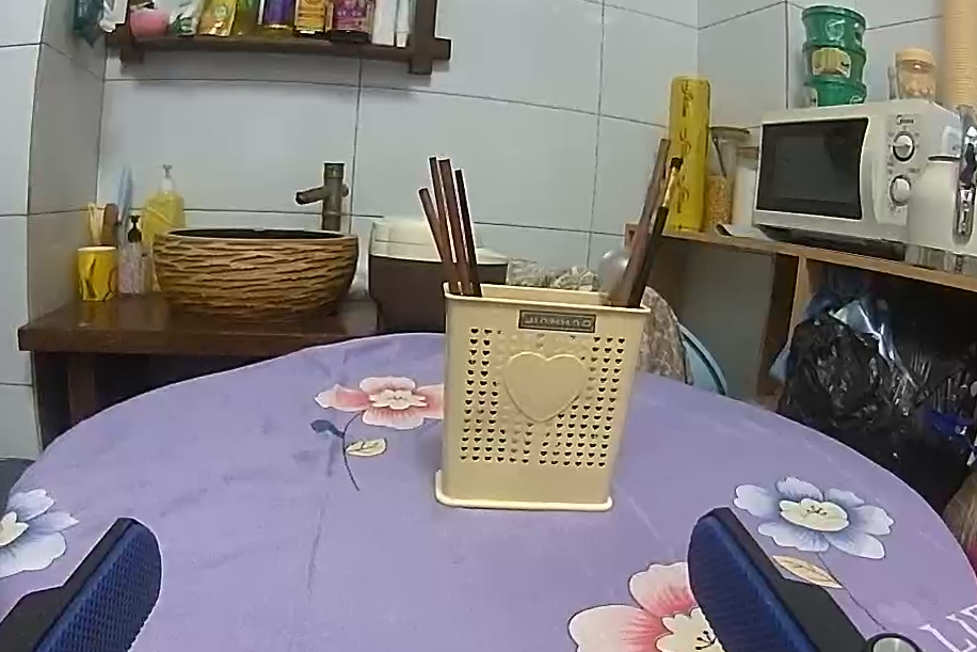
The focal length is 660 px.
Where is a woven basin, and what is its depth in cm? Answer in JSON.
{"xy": [237, 273], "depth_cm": 101.6}
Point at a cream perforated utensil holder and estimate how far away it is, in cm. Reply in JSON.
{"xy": [539, 364], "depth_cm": 43.9}
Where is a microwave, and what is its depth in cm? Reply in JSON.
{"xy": [835, 176], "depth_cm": 99.4}
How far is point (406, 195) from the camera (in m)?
1.478
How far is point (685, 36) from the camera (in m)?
1.532
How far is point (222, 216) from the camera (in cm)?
140.0
